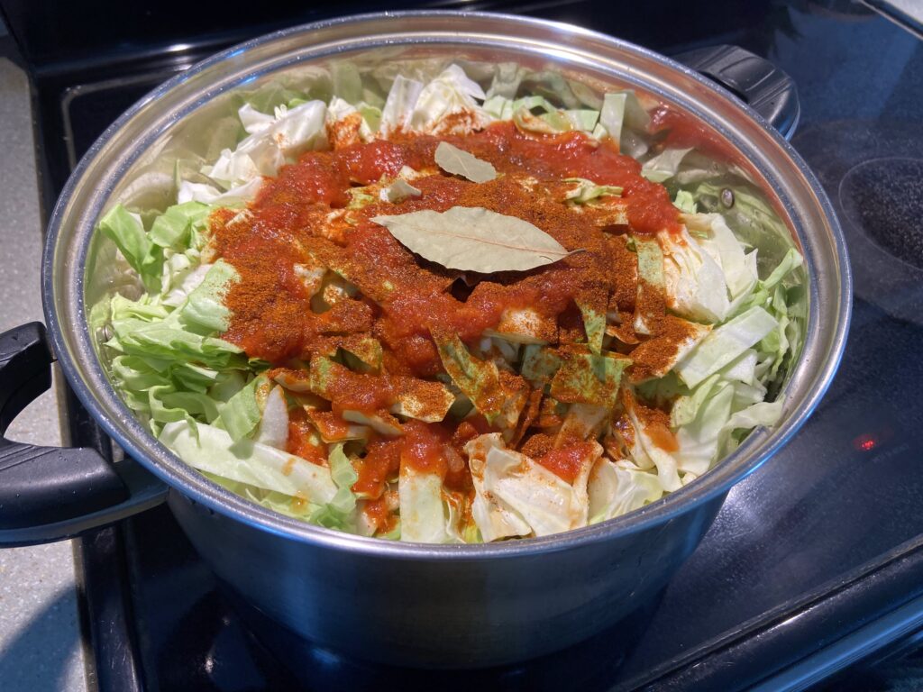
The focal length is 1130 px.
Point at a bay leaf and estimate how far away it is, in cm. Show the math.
Pixel: (473, 240)
Edges: (372, 220), (577, 251)
Size in the image = √((577 − 372)² + (251 − 220)²) = 207 px
True size ≈ 7.8 cm
Depth = focal length × true size ÷ size in the image = 1130 × 7.8 ÷ 207 = 42.6 cm
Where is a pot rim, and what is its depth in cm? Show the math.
Pixel: (380, 547)
Edges: (53, 337), (845, 332)
Size in the image = √((845 − 53)² + (337 − 332)²) = 792 px
True size ≈ 25.8 cm
Depth = focal length × true size ÷ size in the image = 1130 × 25.8 ÷ 792 = 36.8 cm
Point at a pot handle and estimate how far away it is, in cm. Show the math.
Pixel: (750, 82)
Edges: (697, 48), (800, 114)
Size in the image = √((800 − 697)² + (114 − 48)²) = 122 px
True size ≈ 5.4 cm
Depth = focal length × true size ÷ size in the image = 1130 × 5.4 ÷ 122 = 50.0 cm
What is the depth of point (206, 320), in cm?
41.4
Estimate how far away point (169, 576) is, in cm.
43.7
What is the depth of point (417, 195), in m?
0.448
